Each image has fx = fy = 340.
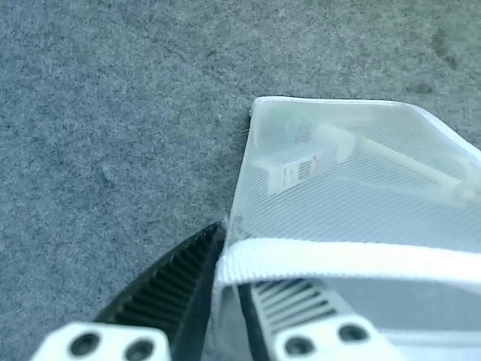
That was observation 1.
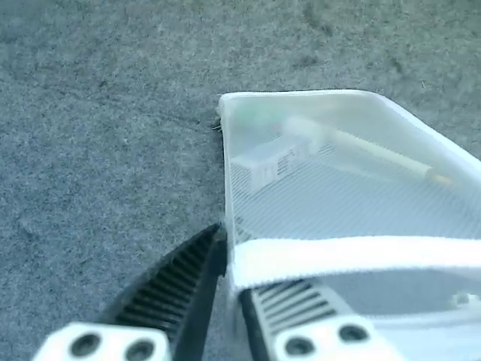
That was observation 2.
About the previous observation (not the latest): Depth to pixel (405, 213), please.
9.5 in.
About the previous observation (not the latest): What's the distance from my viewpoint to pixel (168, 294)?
3.7 in.
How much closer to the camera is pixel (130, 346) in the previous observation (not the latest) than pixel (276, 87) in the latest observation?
8.1 in.
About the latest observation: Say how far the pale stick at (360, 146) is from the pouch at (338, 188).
1.4 in.
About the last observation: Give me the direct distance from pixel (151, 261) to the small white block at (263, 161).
4.5 in.
